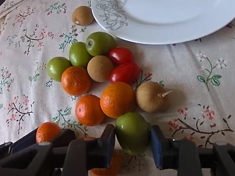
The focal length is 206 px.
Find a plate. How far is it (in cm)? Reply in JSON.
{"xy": [230, 6], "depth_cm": 19.8}
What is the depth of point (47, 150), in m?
0.082
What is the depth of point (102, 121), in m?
0.193
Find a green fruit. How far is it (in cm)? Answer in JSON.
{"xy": [133, 136], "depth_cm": 13.6}
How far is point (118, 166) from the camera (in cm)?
16.3
